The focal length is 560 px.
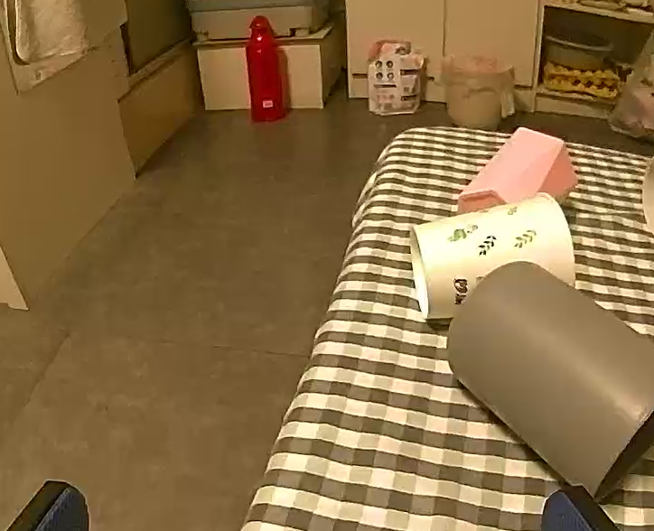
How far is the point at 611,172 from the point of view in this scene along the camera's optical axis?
0.471m

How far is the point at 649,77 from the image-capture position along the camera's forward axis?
172.0 centimetres

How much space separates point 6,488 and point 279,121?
1.499 m

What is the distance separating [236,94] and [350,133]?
0.501 m

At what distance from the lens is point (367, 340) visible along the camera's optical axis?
0.986 ft

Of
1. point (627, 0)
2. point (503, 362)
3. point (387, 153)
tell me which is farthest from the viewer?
point (627, 0)

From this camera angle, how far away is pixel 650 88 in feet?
5.588

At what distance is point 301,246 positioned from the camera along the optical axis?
1.283 m

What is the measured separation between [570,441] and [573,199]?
0.285 m

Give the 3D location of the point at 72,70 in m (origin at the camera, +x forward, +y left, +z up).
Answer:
(1.238, 0.629, 0.506)

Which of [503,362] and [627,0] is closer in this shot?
[503,362]

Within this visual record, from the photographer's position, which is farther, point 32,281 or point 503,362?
point 32,281

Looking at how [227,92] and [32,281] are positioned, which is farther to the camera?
[227,92]

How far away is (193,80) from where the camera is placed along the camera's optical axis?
199.0 cm

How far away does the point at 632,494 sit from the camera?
0.212 metres

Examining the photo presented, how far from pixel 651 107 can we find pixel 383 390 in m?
1.913

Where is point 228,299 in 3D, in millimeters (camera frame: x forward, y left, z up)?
(1140, 205, -69)

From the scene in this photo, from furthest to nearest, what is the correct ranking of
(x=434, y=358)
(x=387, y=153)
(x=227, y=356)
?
(x=227, y=356), (x=387, y=153), (x=434, y=358)

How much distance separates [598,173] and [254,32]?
157.3 cm

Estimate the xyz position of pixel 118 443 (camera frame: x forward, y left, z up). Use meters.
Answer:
(0.844, 0.347, -0.291)

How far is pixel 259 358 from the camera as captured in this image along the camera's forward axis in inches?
39.37

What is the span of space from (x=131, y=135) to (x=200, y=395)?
99.5cm

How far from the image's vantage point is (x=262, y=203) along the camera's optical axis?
145.1cm
